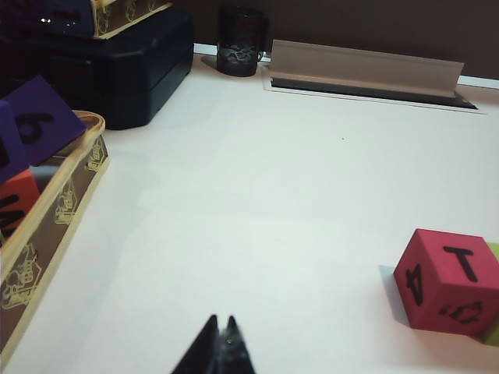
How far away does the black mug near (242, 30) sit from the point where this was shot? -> around 23.9 inches
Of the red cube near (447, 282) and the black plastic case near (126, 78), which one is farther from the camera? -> the black plastic case
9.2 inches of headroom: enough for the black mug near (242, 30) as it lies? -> yes
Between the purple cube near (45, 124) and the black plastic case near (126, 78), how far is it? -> around 5.5 inches
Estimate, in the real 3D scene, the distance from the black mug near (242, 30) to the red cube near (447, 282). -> around 20.7 inches
